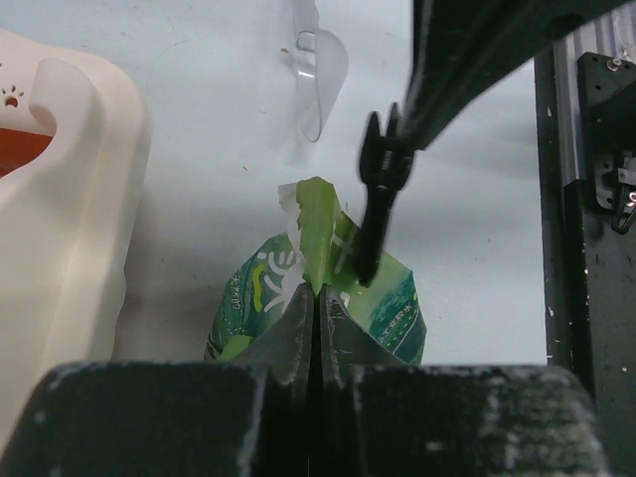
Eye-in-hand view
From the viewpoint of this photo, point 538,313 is 350 mm away.
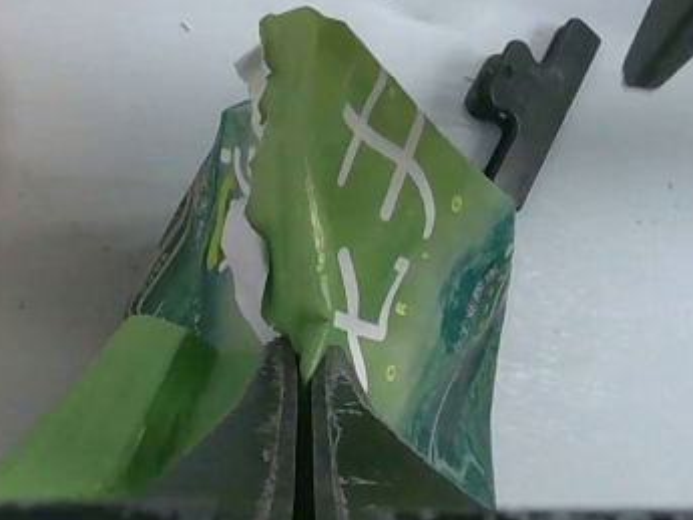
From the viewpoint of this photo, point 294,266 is 143 mm away.
